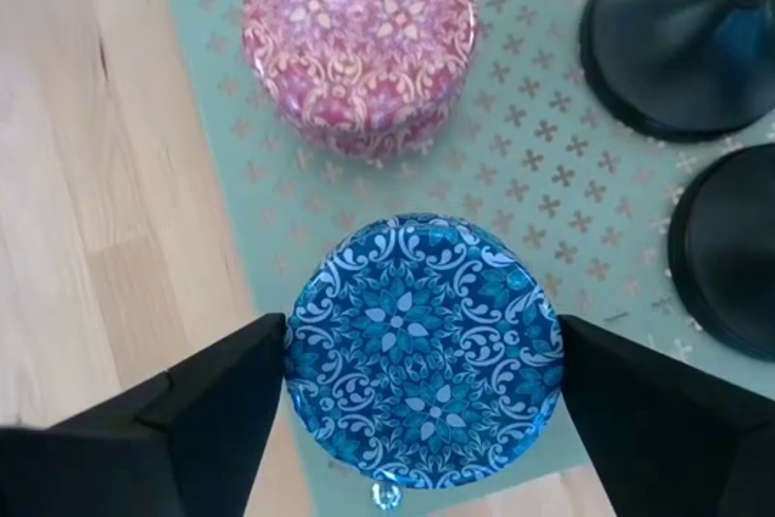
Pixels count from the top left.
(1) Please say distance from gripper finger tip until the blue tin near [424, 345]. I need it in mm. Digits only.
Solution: 12
